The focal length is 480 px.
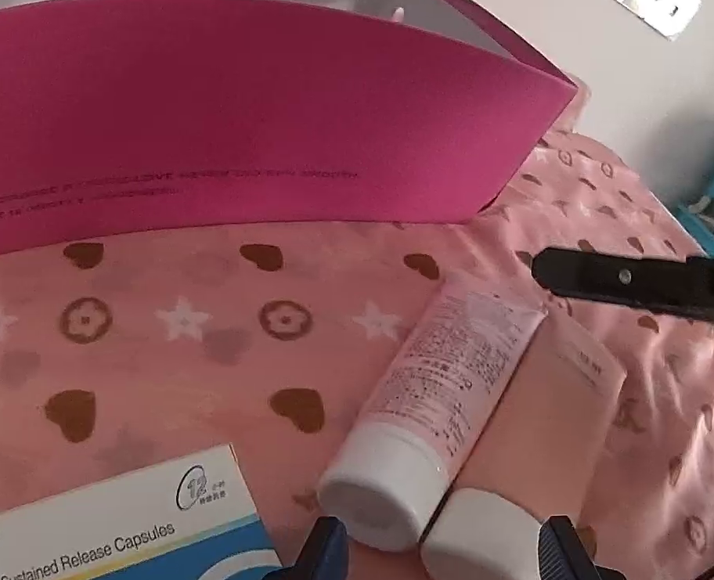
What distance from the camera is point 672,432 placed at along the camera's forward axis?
204 mm

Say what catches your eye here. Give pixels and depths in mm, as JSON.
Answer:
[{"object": "pink box", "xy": [223, 120], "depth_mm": 176}]

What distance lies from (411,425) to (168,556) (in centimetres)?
7.6

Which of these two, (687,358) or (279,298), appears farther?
(687,358)

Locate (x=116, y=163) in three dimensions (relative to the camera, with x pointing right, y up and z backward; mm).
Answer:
(-95, 54, -170)

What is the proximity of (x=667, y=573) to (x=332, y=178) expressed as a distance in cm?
23.4

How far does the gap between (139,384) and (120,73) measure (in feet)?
0.35

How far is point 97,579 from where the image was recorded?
0.08 m

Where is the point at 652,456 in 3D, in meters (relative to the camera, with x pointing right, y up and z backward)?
(0.142, -0.076, -0.190)

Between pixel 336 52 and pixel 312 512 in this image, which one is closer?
pixel 312 512

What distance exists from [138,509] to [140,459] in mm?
37

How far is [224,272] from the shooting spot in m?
0.20

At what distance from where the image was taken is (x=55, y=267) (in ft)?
0.57

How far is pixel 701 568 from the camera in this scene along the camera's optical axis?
0.15 m

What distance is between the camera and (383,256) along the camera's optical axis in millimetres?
235

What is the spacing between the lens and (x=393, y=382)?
15.1cm

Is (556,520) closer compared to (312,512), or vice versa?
(556,520)

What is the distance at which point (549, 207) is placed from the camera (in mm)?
335
